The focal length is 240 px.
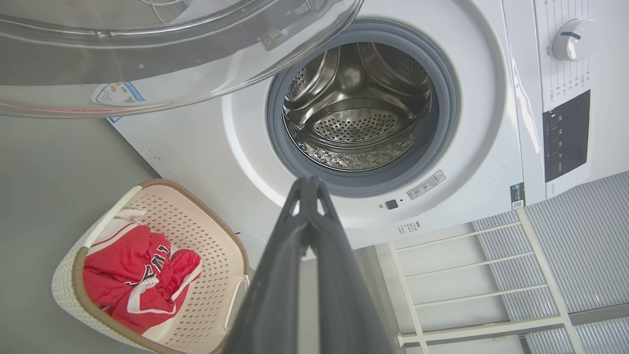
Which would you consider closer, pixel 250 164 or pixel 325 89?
pixel 250 164

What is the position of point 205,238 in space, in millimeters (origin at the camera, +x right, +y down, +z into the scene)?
(-240, 153, 538)

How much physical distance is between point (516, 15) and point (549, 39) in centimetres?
6.7

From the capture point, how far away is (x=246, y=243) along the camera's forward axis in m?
0.654

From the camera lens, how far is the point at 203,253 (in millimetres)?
555

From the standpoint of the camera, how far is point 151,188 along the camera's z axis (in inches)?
16.82

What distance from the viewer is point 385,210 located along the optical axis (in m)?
0.544

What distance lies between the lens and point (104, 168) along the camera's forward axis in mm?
496

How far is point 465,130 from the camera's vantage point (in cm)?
42.1

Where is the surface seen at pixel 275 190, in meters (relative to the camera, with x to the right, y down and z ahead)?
(-0.086, 0.046, 0.554)

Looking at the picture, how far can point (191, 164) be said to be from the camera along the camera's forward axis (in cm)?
53.3

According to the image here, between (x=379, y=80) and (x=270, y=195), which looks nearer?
(x=270, y=195)

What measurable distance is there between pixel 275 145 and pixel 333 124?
1.273 ft

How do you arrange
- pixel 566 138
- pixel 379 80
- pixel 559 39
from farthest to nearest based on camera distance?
pixel 379 80, pixel 566 138, pixel 559 39

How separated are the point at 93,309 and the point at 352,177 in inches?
19.22

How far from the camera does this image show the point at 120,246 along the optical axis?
1.332 ft

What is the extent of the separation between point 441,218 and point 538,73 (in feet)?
0.995

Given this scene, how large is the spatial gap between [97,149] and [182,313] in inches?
15.45

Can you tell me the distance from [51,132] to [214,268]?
0.419m

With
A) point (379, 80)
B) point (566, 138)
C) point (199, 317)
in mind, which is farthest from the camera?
point (379, 80)

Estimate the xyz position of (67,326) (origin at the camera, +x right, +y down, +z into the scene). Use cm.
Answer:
(-39.6, 25.2, 36.1)

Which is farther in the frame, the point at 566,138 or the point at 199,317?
the point at 199,317

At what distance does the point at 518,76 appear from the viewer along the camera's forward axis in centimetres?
35.5
